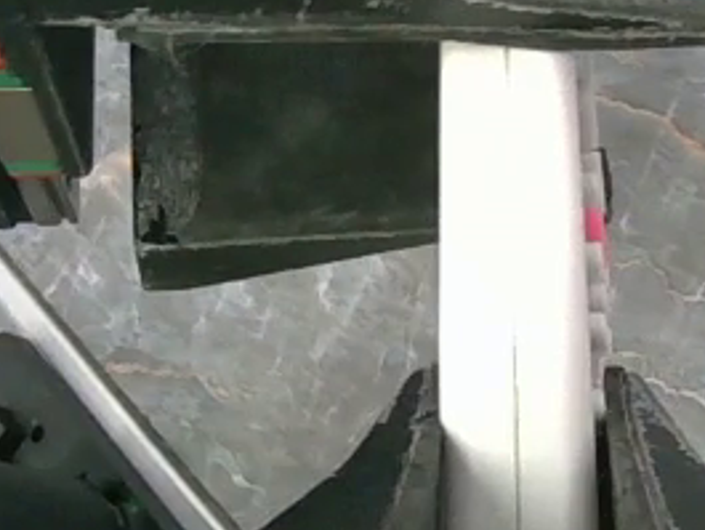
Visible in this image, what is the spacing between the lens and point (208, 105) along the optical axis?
7.63 inches

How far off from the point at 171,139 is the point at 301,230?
0.085 ft

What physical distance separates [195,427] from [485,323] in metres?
0.289

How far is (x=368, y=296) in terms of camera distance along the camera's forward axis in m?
0.376

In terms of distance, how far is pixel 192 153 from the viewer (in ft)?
0.630

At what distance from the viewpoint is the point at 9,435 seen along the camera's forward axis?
0.429m

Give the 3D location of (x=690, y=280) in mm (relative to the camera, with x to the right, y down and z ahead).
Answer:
(96, 4, 316)

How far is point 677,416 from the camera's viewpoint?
0.306m

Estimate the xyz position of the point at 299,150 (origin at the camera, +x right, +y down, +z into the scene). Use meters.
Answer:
(-0.008, -0.019, 0.193)

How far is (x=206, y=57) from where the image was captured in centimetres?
19.5

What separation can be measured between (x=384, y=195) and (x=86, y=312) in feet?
0.893

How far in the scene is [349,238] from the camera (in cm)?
19.1

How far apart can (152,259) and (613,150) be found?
189 millimetres

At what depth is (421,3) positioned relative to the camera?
123mm

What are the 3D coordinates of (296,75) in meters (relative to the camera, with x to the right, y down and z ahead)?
(-0.008, -0.031, 0.196)

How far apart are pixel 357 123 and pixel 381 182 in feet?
0.035

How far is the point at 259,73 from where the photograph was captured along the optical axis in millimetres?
195

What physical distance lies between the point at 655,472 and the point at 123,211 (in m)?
0.366
